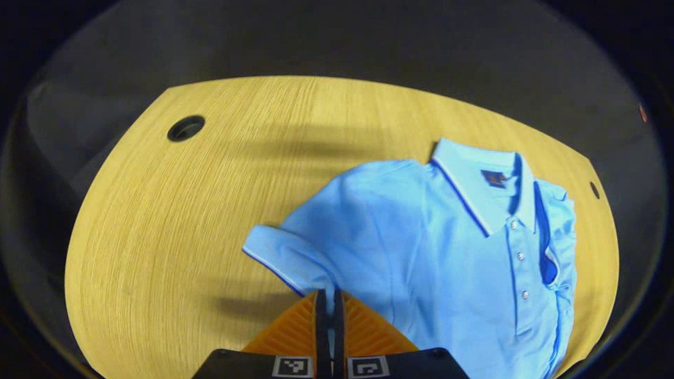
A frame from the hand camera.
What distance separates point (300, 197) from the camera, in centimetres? 18.7cm from the camera.
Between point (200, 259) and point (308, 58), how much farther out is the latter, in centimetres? Point (308, 58) is farther by 13.9cm.
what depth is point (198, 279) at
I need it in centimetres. 13.6cm or so.
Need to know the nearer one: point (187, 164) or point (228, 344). Should be point (228, 344).
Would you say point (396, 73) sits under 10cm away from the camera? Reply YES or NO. NO.
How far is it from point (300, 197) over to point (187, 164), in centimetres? 13.6cm or so.
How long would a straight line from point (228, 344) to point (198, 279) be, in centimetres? About 6.3cm.
